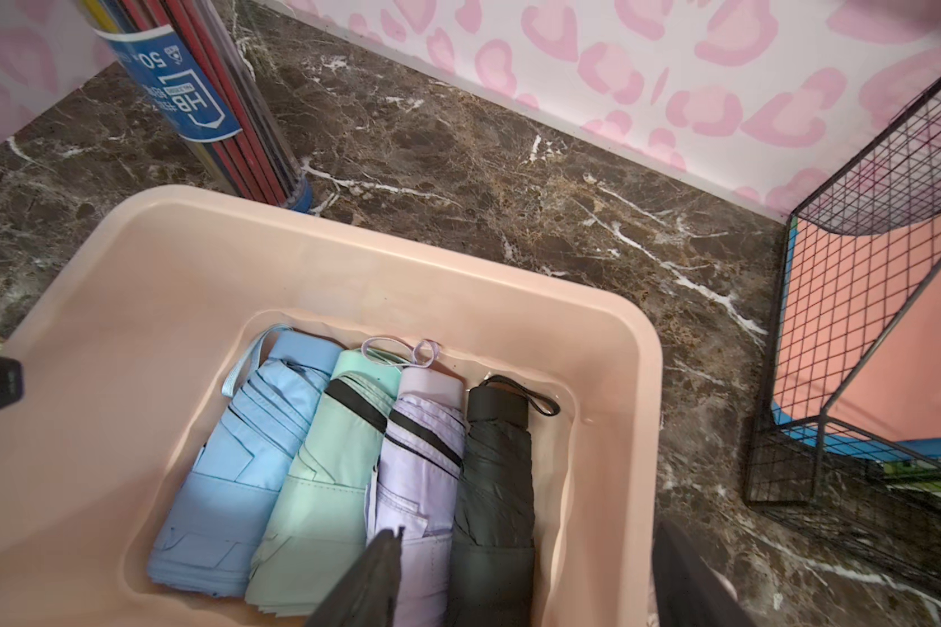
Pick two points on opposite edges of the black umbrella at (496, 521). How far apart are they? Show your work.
Physical span ~ 5.0 cm
Endpoints: (455, 516), (533, 527)
Span in the image = sqrt((533 - 455)**2 + (527 - 516)**2) = 79 px
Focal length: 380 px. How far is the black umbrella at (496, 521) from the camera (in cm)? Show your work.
Distance = focal length * physical span / span in the image = 380 * 5.0 / 79 = 24.1 cm
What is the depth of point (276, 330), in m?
0.289
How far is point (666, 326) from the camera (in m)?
0.361
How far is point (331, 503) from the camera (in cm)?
23.4
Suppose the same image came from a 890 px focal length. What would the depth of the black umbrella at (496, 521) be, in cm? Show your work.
Distance = focal length * physical span / span in the image = 890 * 5.0 / 79 = 56.3 cm
